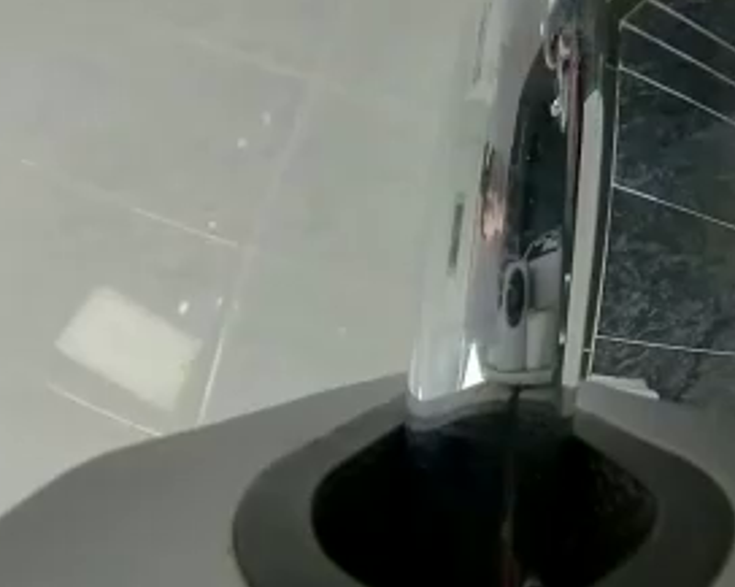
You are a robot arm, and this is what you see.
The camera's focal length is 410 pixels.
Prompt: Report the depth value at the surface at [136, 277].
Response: approximately 488 mm

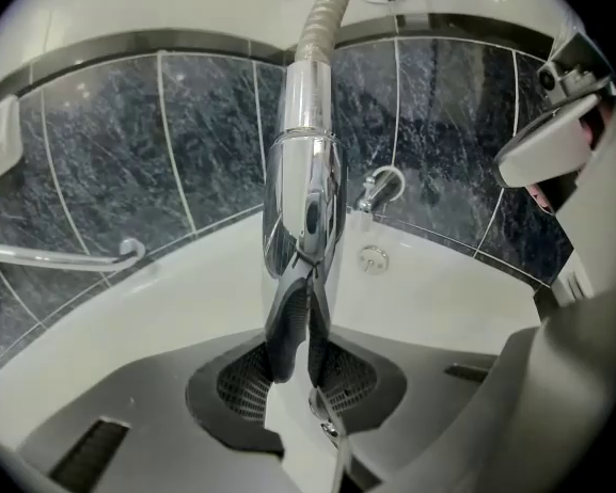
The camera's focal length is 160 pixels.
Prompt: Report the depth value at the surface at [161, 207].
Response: approximately 253 mm

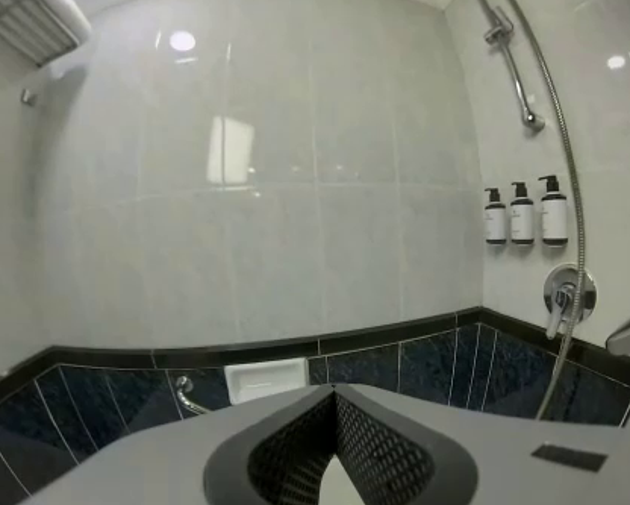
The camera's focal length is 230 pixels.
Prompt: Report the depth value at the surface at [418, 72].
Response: approximately 611 mm

